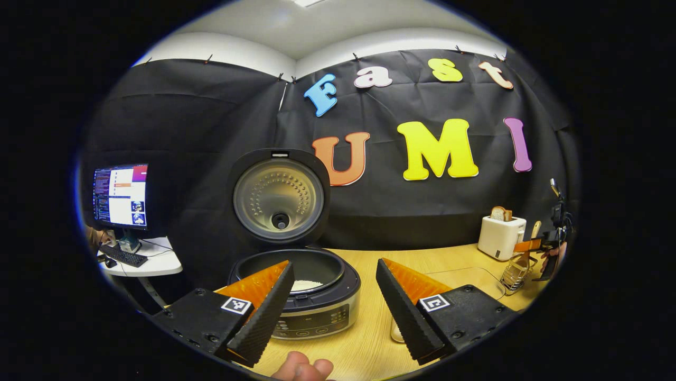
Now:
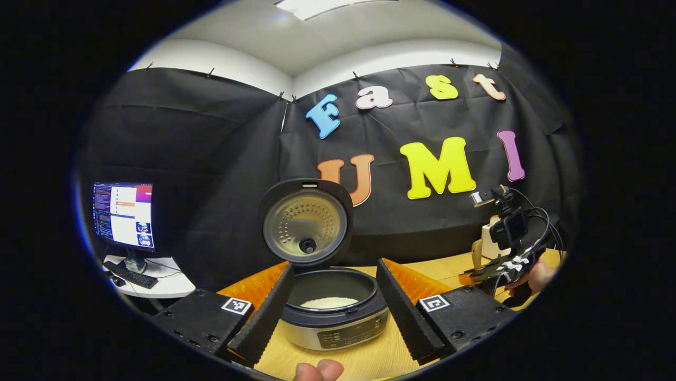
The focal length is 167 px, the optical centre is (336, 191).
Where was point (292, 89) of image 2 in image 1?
[294, 71]
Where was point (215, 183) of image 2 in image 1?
[210, 162]
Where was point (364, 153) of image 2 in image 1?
[360, 131]
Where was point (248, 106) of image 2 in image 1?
[246, 87]
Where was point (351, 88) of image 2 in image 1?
[351, 68]
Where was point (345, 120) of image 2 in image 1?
[342, 99]
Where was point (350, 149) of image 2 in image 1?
[346, 127]
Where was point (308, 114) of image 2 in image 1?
[306, 93]
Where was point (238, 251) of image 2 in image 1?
[230, 230]
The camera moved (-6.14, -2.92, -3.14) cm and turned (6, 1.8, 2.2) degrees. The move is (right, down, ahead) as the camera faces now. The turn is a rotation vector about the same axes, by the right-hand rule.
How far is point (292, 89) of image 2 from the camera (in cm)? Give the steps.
Match in image 1: (294, 71)
Lens distortion: too large to triangulate
Depth ≈ 160.2 cm
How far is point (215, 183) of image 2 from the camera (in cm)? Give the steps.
Match in image 1: (210, 162)
Lens distortion: too large to triangulate
Depth ≈ 71.3 cm
